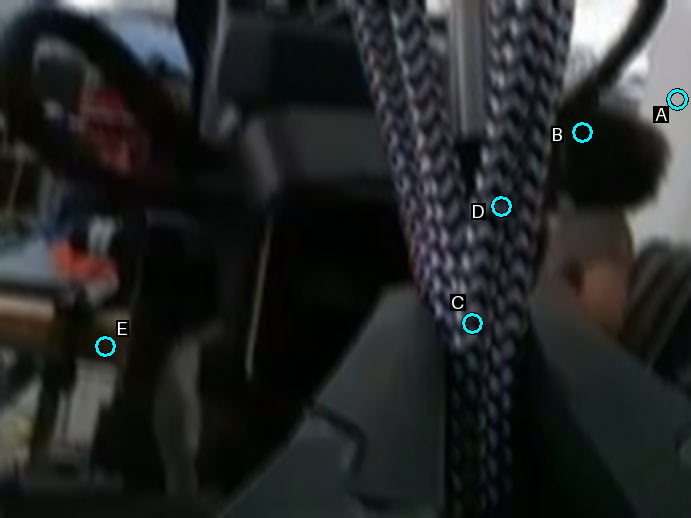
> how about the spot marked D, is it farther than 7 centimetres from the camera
Yes.
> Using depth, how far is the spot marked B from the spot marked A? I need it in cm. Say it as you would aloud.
Four hundred eighty-six centimetres.
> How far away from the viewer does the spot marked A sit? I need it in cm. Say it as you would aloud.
Four hundred seventy-four centimetres.
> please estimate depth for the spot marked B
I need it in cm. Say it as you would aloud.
Twenty-three centimetres.
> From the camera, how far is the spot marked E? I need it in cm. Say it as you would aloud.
One hundred fifty-eight centimetres.
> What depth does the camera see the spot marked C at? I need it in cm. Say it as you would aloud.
Nine centimetres.
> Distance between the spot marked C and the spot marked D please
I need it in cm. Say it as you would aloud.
One centimetre.
